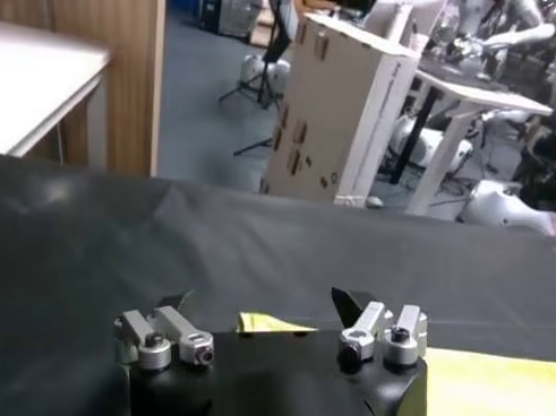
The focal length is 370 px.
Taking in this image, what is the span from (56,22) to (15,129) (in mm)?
710

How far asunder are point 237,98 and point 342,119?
2.291 meters

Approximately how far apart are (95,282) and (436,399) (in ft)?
0.778

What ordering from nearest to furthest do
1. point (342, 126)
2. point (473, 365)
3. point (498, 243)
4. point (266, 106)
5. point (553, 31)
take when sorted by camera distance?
point (473, 365) → point (498, 243) → point (342, 126) → point (553, 31) → point (266, 106)

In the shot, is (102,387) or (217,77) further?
(217,77)

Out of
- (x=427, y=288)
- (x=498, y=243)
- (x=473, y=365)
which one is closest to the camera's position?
(x=473, y=365)

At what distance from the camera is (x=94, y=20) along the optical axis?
85.0 cm

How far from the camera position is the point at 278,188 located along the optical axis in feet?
5.550

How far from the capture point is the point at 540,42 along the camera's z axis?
233.7 centimetres

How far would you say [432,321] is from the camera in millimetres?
302

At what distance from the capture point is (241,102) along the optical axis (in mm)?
3194

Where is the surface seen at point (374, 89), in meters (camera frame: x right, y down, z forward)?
(0.251, -0.311, 0.997)

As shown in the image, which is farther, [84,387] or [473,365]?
[473,365]

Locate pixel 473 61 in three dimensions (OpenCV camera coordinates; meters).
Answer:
(1.220, -0.915, 2.402)

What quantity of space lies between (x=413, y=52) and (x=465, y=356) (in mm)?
937

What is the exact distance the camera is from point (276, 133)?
1.734 meters

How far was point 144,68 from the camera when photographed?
0.803 metres

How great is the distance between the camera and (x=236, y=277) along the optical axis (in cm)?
28.7

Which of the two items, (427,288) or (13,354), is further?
(427,288)

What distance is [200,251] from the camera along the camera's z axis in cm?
30.1

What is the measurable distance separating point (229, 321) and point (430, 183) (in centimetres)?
142.4

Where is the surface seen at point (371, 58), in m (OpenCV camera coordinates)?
(0.245, -0.393, 0.994)

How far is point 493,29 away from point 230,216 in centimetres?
293.5
